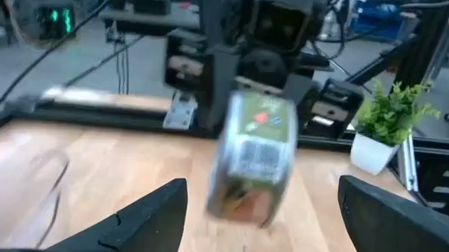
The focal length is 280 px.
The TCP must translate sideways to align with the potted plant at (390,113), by 9.5 inches to the right.
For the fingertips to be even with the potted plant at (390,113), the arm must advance 13.7 inches.
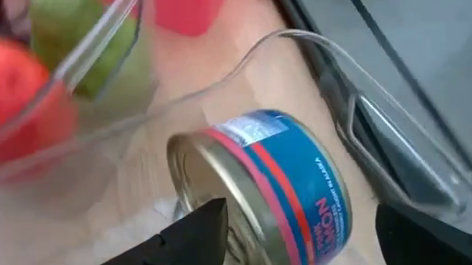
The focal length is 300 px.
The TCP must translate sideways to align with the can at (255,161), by 0.6 inches to the left.
